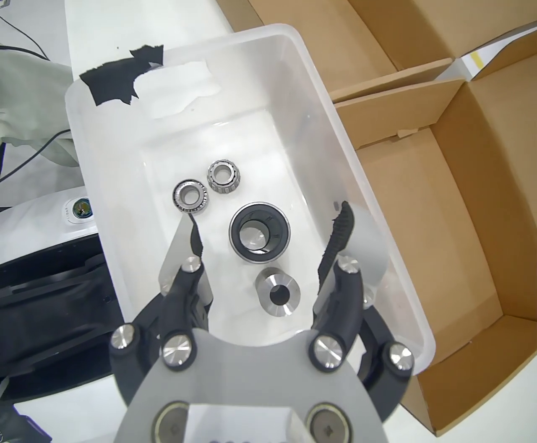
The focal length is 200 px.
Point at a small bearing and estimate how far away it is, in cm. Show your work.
Pixel: (191, 196)
Endpoints: (173, 192), (207, 200)
Span in the image = √((207 - 173)² + (200 - 192)²) = 35 px
Actual span ≈ 3.7 cm
Distance = focal length · actual span / span in the image = 200 · 3.7 / 35 = 21.1 cm
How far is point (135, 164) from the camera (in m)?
0.232
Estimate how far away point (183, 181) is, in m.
0.221
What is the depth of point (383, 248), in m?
0.086
